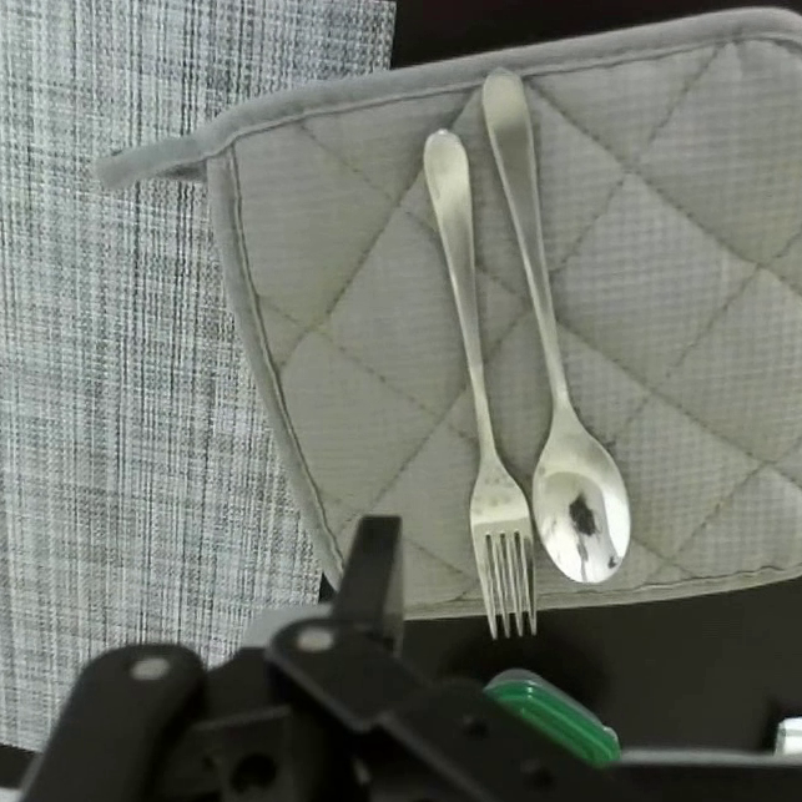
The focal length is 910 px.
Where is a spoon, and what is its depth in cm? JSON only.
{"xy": [576, 488], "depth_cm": 31.0}
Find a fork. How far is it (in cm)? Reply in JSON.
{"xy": [498, 507], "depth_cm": 33.5}
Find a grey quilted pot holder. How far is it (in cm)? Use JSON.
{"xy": [697, 110], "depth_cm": 27.5}
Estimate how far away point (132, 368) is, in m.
0.444
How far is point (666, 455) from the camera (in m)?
0.324
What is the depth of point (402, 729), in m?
0.091
